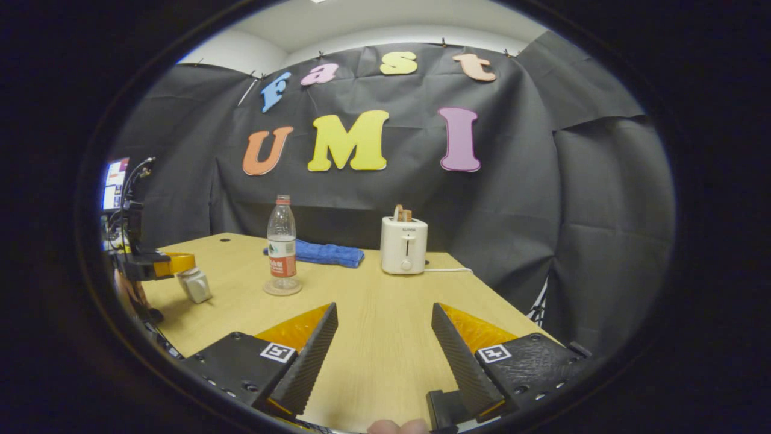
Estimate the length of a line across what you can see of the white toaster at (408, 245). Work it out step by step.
Real size ≈ 13.0 cm
Endpoints: (380, 244), (425, 247)
Size in pixels = √((425 − 380)² + (247 − 244)²) = 45 px
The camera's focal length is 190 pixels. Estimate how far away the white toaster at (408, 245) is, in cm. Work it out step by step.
Depth = focal length × real size / size in pixels = 190 × 13.0 / 45 = 54.9 cm
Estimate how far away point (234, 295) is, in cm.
29.1
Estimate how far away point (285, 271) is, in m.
0.369
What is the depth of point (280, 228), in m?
0.363
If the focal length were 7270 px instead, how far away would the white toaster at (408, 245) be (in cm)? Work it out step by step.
Depth = focal length × real size / size in pixels = 7270 × 13.0 / 45 = 2100.2 cm
